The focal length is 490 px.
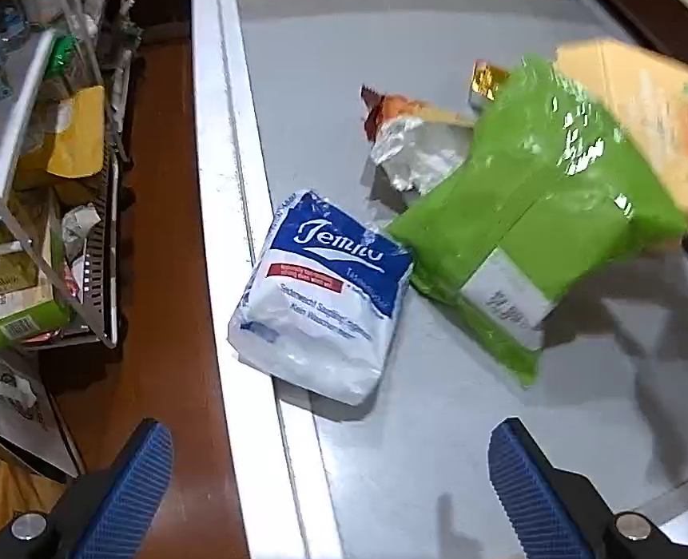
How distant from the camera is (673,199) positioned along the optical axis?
149mm

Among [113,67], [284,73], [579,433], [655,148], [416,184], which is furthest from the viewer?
[113,67]

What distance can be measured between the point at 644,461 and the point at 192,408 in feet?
2.732

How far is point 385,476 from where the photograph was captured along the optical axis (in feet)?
0.577

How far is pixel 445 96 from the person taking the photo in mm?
287

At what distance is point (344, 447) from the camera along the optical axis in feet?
0.592

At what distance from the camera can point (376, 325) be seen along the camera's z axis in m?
0.172

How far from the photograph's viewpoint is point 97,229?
85.3 cm

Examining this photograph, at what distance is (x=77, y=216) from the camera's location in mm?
767

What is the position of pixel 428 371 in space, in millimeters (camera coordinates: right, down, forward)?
(35, 38, 198)

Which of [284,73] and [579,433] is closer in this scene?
[579,433]

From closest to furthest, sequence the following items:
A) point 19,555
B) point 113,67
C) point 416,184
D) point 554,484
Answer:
point 19,555 → point 554,484 → point 416,184 → point 113,67

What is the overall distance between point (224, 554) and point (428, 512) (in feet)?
2.458

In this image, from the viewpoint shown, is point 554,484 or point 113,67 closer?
point 554,484

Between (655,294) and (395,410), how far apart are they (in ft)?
0.526

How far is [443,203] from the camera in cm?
19.1

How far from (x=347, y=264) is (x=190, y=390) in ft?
2.644

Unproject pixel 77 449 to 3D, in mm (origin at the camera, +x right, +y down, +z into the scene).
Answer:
(-513, 322, 802)

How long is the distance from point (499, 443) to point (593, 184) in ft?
0.325

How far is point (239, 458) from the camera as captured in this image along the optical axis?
15.7 centimetres

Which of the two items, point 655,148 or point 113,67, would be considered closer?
point 655,148

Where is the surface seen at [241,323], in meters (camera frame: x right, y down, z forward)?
(-0.034, 0.014, 0.159)

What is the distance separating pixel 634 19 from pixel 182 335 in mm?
916
